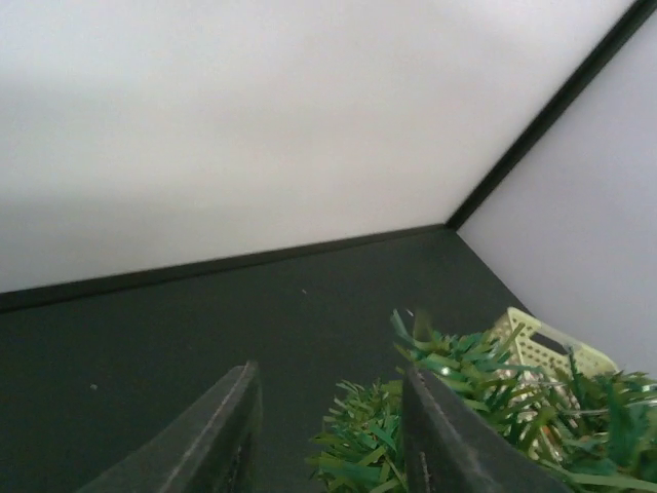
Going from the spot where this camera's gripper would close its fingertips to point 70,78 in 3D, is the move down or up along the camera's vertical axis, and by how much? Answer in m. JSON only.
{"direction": "up", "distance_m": 0.153}

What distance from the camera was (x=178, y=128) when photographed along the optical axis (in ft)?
1.177

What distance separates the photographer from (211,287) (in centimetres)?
48.8

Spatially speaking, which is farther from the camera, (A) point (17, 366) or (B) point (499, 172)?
(B) point (499, 172)

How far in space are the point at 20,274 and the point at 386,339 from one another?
42.7 centimetres

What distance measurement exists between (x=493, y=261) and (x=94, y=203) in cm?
78.1

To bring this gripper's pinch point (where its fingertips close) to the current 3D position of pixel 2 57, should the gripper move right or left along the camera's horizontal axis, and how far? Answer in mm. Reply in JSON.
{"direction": "left", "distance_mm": 206}

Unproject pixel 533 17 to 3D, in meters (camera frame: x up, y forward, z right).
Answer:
(0.303, 0.521, 0.267)

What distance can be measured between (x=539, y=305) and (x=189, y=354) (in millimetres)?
714

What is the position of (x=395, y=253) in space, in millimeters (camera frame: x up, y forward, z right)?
(-7, 721, 118)

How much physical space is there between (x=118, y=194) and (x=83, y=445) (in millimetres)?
217

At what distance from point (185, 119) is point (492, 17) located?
0.382 meters

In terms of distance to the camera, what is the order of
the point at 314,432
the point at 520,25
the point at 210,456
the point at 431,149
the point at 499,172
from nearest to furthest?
the point at 210,456
the point at 314,432
the point at 520,25
the point at 431,149
the point at 499,172

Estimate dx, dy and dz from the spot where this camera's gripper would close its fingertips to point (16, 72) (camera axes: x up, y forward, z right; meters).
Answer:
(0.149, 0.165, -0.205)

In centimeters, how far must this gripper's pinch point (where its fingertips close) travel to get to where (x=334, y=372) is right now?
40.0

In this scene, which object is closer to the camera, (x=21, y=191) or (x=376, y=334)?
(x=21, y=191)

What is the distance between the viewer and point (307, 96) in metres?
0.412

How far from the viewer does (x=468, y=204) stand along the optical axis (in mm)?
895

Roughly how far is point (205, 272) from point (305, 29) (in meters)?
0.302

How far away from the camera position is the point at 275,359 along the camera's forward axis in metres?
0.455

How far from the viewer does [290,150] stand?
460 mm

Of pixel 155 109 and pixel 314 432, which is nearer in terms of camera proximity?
pixel 155 109

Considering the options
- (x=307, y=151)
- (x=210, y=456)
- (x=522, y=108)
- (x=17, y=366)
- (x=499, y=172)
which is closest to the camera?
(x=210, y=456)

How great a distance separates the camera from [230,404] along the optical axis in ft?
0.238

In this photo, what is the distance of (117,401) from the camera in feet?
1.157

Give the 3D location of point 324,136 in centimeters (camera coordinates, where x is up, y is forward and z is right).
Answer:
(13.3, 47.3, -0.6)

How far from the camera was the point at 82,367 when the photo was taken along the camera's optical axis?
359 mm
